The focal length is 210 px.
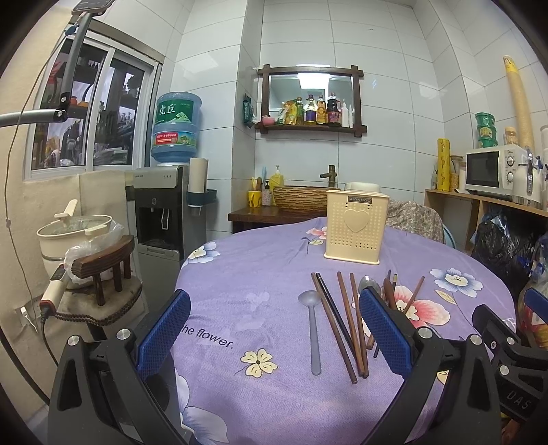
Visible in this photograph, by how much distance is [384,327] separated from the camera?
0.08 meters

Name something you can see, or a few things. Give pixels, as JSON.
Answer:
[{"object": "water dispenser", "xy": [160, 219]}]

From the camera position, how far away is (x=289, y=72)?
1.22 meters

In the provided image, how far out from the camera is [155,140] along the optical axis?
0.88 metres

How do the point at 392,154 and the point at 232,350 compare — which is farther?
the point at 392,154

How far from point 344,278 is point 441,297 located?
195 mm

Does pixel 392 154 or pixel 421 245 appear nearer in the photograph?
pixel 421 245

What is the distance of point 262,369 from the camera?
173 mm

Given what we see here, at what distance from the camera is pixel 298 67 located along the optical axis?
3.878 feet

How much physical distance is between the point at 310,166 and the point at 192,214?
84.6 centimetres

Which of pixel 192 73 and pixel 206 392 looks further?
pixel 192 73

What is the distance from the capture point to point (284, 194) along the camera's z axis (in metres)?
1.06

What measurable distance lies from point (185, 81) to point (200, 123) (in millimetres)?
374

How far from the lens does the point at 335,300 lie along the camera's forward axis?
0.989 feet

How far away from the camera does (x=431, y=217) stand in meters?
0.87

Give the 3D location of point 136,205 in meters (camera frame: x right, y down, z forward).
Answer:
(-0.733, -0.127, 0.937)

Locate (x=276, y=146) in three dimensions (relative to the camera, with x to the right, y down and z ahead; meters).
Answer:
(0.011, -0.585, 1.401)

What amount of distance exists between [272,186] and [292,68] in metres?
0.91
